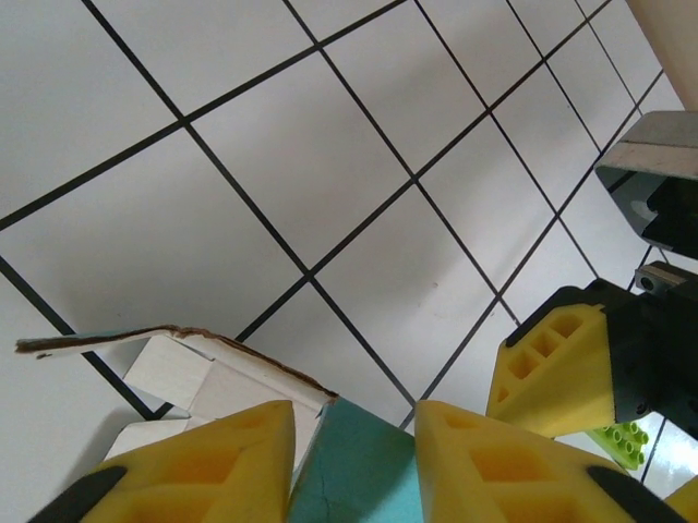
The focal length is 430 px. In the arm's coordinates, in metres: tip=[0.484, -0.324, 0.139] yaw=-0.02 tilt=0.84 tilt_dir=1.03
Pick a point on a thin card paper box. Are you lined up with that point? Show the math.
Thin card paper box: pixel (354, 479)
Spot straight below the gripper: (351, 420)
Offset right in the picture ≈ 0.000 m
Offset up in the picture ≈ -0.012 m
Picture right, in the arm's axes = (cos(yaw), sin(yaw)) = (cos(-0.02), sin(-0.02)) = (1.000, -0.020)
Picture up, in the arm's axes = (-sin(yaw), cos(yaw)) = (0.020, 1.000)
Move = offset right * picture right + offset up * picture up = 0.000 * (1.000, -0.020) + (-0.012) * (0.020, 1.000) = (0.000, -0.012) m
Goal = tip + move = (0.484, -0.324) + (0.000, -0.012) = (0.484, -0.336) m
Distance to move = sqrt(0.000^2 + (-0.012)^2) = 0.012 m
Lined up (within 0.02 m)? 0.012 < 0.02, so yes
